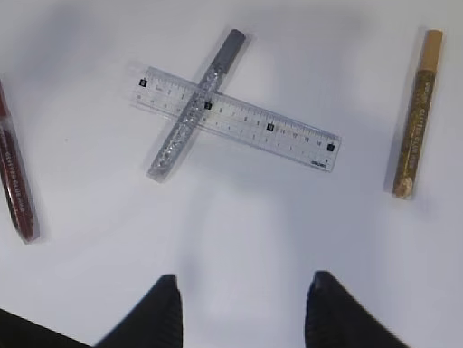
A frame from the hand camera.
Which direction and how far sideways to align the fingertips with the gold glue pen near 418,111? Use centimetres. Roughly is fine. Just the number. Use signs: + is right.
14
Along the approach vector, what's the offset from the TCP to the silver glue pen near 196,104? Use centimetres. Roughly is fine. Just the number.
24
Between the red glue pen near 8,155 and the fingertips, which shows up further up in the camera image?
the red glue pen near 8,155
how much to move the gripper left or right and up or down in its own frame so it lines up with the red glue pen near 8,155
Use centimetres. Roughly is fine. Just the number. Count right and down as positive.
[-17, 4]
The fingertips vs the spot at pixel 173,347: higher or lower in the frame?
higher
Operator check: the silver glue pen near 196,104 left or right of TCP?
left
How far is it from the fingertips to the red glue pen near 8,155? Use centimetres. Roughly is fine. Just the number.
28
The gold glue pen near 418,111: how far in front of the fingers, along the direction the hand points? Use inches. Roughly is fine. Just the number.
9
